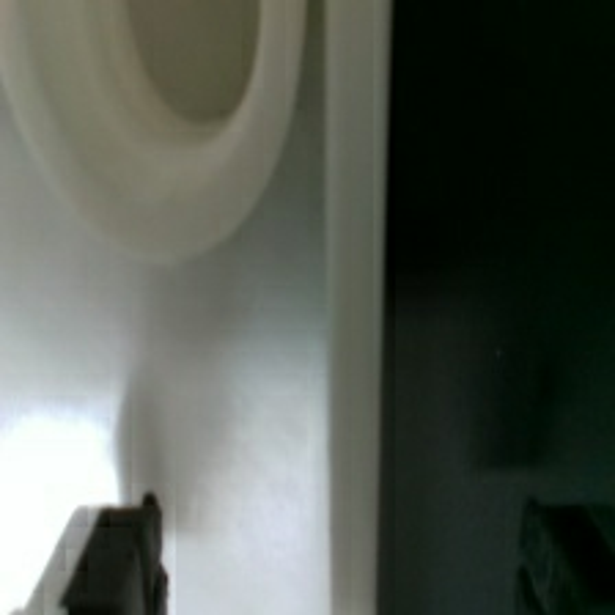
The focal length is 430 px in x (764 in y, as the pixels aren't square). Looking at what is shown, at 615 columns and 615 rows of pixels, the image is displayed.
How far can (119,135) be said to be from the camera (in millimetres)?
80

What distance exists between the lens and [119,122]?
0.261ft
